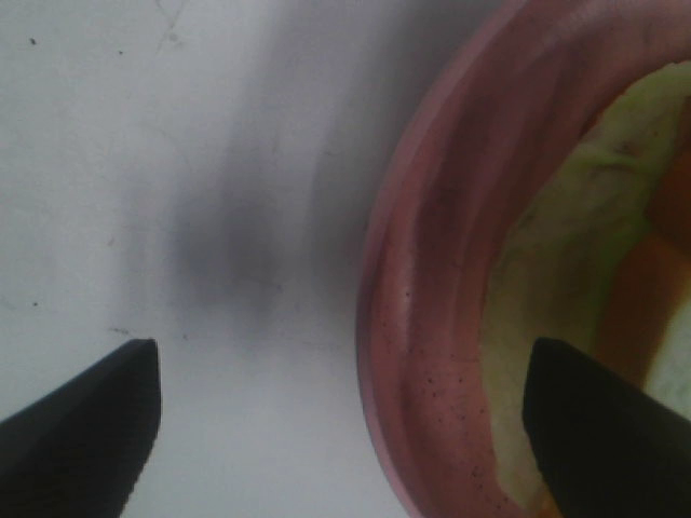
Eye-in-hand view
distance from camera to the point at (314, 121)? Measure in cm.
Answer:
14.4 cm
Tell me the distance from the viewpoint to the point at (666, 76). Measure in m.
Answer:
0.131 m
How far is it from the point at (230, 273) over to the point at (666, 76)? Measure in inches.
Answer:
4.8 in
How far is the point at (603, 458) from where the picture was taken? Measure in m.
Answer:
0.091 m
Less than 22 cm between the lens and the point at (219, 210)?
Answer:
yes
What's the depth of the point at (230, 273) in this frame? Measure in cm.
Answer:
15.3 cm
